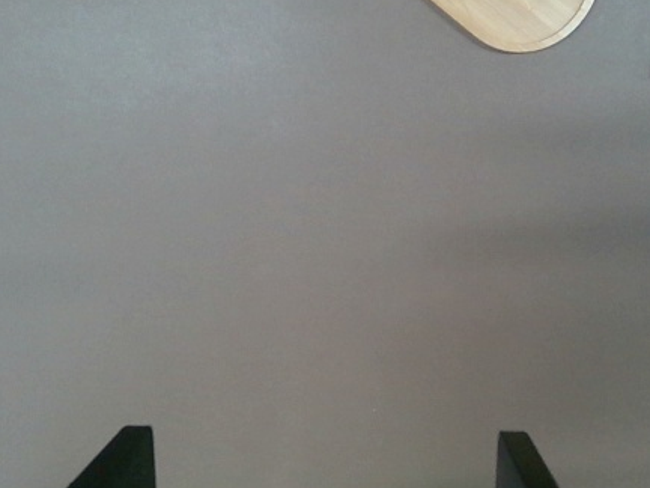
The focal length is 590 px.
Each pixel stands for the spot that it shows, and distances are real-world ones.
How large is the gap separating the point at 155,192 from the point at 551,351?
453 millimetres

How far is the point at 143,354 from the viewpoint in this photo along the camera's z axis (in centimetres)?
66.1

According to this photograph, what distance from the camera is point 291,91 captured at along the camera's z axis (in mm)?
570

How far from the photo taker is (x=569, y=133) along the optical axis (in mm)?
558

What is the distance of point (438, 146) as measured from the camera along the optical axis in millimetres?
572

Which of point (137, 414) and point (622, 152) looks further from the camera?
point (137, 414)

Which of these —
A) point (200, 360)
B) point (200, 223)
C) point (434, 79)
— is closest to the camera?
point (434, 79)

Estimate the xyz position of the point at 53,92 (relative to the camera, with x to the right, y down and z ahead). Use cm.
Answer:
(-26.7, -14.9, 59.0)

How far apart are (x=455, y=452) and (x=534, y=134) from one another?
1.206 feet

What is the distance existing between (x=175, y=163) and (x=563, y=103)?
38.9 cm

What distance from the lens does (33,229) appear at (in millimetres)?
631

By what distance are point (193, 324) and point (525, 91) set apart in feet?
1.384

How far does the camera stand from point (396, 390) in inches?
25.55

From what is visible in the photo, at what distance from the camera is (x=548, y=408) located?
0.640 meters

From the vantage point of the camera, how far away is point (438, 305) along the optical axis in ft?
2.025

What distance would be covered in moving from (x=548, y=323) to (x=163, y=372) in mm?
428

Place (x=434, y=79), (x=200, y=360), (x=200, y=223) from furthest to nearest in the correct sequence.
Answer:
(x=200, y=360) → (x=200, y=223) → (x=434, y=79)

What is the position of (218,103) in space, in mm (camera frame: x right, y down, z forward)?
(-103, -138, 579)

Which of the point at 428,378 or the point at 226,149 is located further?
the point at 428,378

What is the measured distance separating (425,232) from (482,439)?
255 mm

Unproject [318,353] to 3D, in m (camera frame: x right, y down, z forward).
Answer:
(-0.007, 0.120, 0.644)

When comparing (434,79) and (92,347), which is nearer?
(434,79)

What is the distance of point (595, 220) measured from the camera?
22.79 inches
